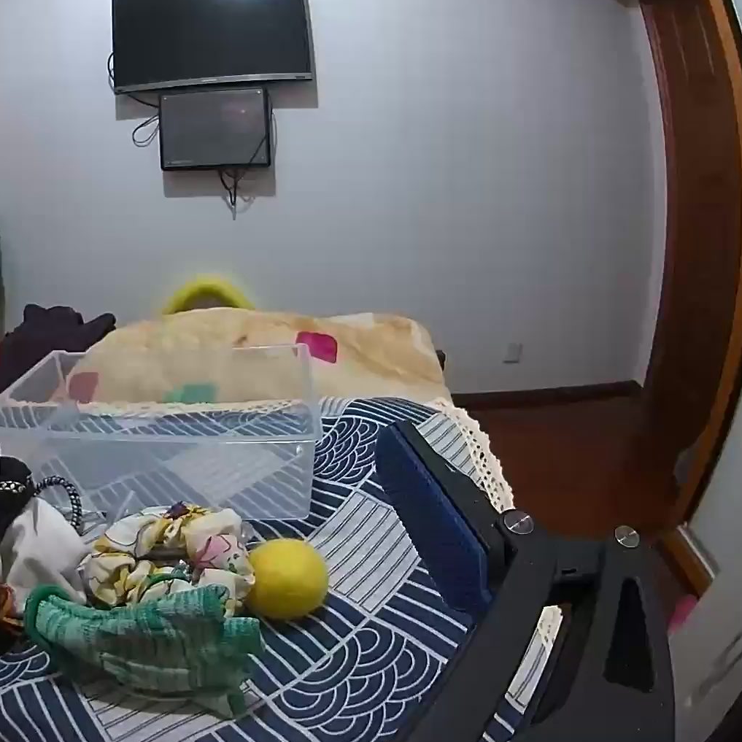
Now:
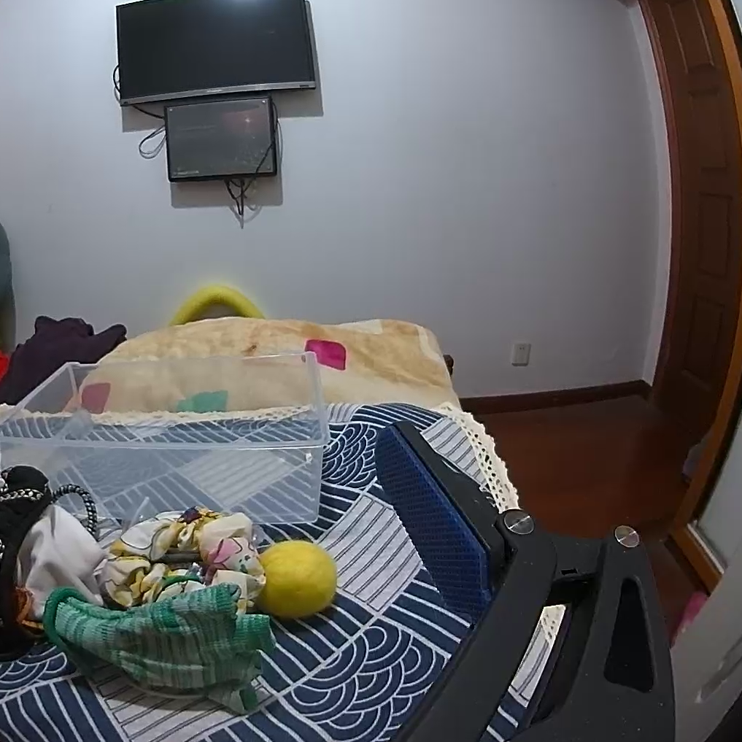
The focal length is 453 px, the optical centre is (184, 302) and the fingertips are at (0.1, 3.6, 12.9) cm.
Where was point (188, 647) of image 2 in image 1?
[173, 650]
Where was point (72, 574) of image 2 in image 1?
[54, 571]
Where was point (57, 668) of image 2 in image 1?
[39, 667]
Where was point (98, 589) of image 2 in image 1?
[81, 585]
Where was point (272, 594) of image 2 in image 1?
[261, 594]
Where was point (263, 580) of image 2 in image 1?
[252, 579]
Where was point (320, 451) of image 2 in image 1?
[311, 445]
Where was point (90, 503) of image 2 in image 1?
[75, 496]
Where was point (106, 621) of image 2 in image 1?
[88, 622]
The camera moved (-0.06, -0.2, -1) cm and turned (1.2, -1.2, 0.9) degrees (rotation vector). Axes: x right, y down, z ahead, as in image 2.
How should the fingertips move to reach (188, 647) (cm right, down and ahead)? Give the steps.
In image 1: (173, 650)
Lens distortion: significant, but it mostly cancels in the depth
With the camera's turn undone = (173, 650) rotated by (-1.2, 1.2, -0.9) degrees = (188, 665)
Disparity in y = 665 - 647 = 18 px
Pixels from centre = 665 - 302 = 363 px
Depth = (focal length × move down - pixels from centre × move ahead) / disparity = (453 × (-0.2) - 363 × (-1)) / 18 = (-90.6 - (-363)) / 18 = 272.4 / 18 = 15.1 cm
Right of the camera ≈ 0.2 cm
Down from the camera ≈ 14.7 cm
Offset = (right, down, depth) - fingertips = (0.2, 14.7, 15.1) - (0.1, 3.6, 12.9) = (0.1, 11.1, 2.2) cm
Would closing now pinch that exact spot? no
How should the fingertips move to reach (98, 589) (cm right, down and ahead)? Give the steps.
In image 1: (81, 585)
Lens distortion: too large to triangulate
Depth by eye ≈ 21.6 cm
Right of the camera ≈ -4.9 cm
Down from the camera ≈ 16.3 cm
Offset = (right, down, depth) - fingertips = (-4.9, 16.3, 21.6) - (0.1, 3.6, 12.9) = (-5.0, 12.7, 8.7) cm
Would closing now pinch that exact spot? no
